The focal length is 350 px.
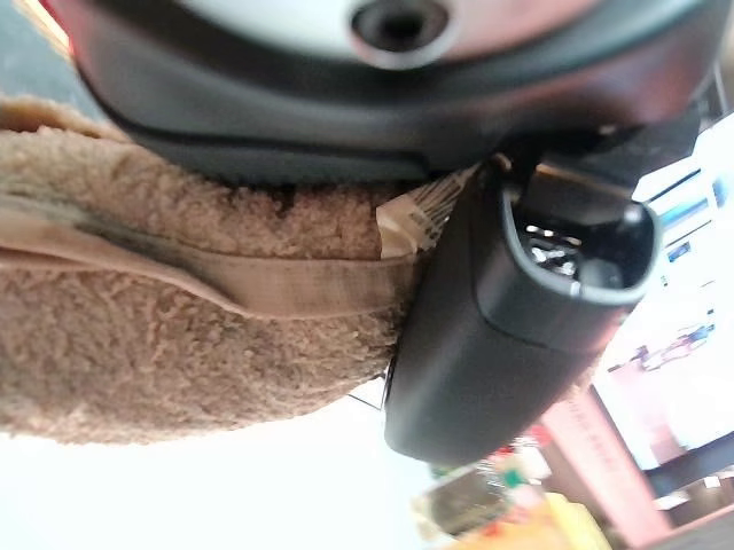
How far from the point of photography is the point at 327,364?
0.299 feet

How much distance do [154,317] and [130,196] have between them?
1.20 inches

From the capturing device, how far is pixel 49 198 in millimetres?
91

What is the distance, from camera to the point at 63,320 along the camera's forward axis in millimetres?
85

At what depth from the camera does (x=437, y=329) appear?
0.069 m

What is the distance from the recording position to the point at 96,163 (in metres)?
0.089

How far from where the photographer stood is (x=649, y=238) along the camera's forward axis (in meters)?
0.057

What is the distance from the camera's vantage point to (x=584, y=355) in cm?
6.3

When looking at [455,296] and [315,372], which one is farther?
[315,372]

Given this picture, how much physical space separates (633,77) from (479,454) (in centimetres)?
8.5

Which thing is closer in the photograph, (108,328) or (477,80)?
(477,80)

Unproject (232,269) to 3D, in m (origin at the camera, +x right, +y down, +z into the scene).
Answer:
(-0.034, -0.004, 0.077)

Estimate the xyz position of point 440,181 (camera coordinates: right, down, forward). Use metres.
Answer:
(0.011, -0.021, 0.069)

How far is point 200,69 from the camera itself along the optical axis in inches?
2.00

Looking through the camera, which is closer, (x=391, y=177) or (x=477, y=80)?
(x=477, y=80)

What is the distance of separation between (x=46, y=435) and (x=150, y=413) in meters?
0.029

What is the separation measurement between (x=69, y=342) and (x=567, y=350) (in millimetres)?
112
